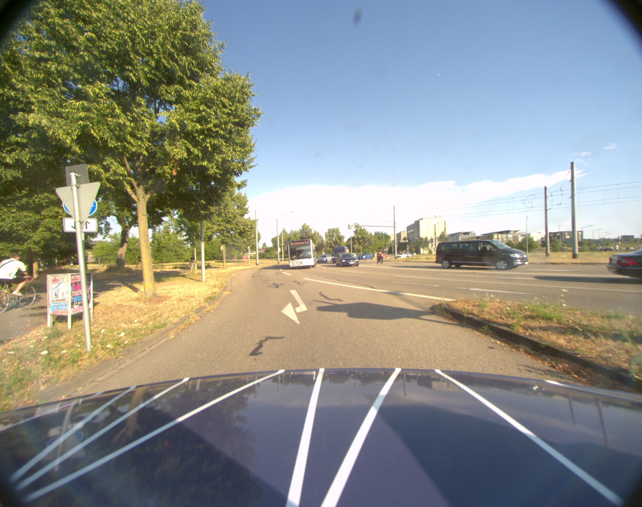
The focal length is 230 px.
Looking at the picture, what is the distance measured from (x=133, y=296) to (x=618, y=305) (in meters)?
16.2

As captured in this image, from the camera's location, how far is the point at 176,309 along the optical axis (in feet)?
23.3

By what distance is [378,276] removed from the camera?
537 inches

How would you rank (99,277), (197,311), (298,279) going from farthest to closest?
(99,277)
(298,279)
(197,311)

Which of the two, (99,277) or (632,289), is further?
(99,277)

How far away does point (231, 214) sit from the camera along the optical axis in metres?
24.4

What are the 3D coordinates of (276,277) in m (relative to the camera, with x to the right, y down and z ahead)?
(-3.30, 1.57, 16.31)

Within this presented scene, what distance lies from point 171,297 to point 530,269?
1873 cm

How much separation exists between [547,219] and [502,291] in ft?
96.4

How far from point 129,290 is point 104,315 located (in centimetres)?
588

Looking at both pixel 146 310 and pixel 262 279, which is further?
pixel 262 279

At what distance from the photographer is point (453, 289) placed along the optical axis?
8493mm

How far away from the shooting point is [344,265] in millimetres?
26031

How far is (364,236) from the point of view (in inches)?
2615

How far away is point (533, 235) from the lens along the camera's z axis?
66766 mm

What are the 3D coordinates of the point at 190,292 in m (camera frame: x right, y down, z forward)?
(-6.04, 1.68, 10.31)

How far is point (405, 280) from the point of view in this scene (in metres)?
11.3

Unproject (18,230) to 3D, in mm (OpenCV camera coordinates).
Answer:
(-16915, -1398, 12548)

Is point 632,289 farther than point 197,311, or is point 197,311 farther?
point 632,289

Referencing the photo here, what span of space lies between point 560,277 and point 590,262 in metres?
1.79

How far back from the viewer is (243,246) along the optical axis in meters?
49.2

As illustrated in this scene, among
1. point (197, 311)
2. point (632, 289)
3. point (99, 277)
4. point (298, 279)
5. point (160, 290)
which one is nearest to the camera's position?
point (197, 311)

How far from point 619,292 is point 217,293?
45.6 ft
